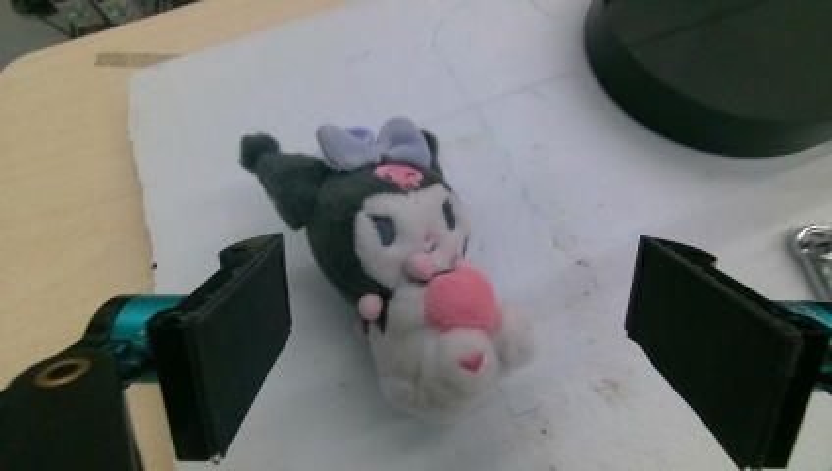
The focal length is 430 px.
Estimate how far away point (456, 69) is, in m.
0.245
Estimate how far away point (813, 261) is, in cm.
18.7
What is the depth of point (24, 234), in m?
0.230
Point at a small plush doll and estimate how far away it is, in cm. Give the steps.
Pixel: (373, 203)
Edge pixels: (323, 126), (484, 389)
Apparent span = √((484 − 323)² + (389 − 126)²) = 308 px
True span ≈ 11.2 cm
Distance from the camera = focal length × true span / apparent span = 430 × 11.2 / 308 = 15.6 cm
